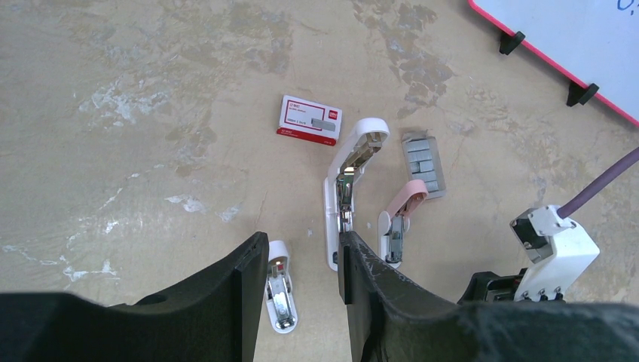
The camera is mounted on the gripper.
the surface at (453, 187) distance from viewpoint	421 millimeters.
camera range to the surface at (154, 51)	330 millimeters.
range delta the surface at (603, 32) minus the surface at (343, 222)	95 millimeters.
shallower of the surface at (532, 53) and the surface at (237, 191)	The surface at (237, 191).
